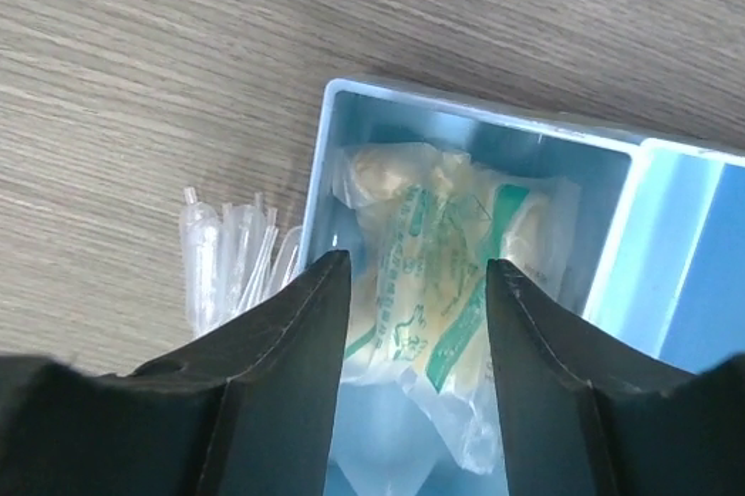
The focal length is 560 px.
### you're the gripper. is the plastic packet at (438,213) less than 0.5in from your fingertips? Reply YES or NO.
NO.

